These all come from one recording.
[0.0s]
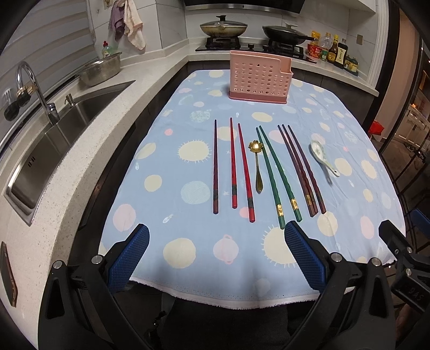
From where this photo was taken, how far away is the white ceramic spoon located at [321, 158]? 306 millimeters
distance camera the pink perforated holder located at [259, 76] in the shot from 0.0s 391 millimeters
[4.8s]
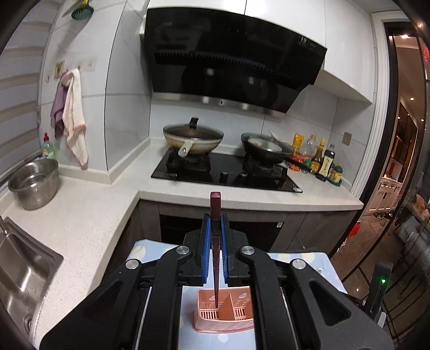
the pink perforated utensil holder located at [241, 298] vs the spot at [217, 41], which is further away the spot at [217, 41]
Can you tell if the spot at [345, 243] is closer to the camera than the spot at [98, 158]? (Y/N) N
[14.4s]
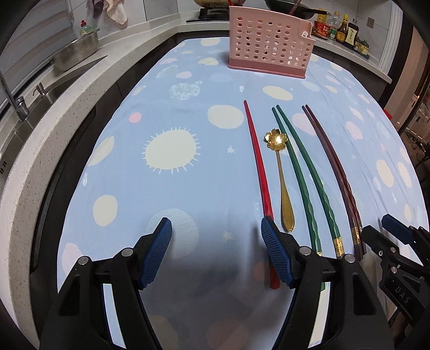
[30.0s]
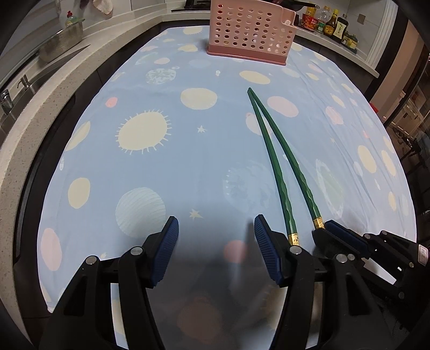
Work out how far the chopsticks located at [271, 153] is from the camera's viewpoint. 167 millimeters
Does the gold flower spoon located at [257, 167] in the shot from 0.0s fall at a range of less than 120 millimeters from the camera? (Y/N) N
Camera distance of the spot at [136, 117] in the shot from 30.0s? 181 millimeters
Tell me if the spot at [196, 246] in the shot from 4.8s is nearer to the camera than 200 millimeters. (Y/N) Y
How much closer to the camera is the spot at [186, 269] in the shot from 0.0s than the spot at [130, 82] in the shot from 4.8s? 413 millimeters
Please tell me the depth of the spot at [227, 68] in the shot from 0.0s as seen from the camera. 771 millimeters
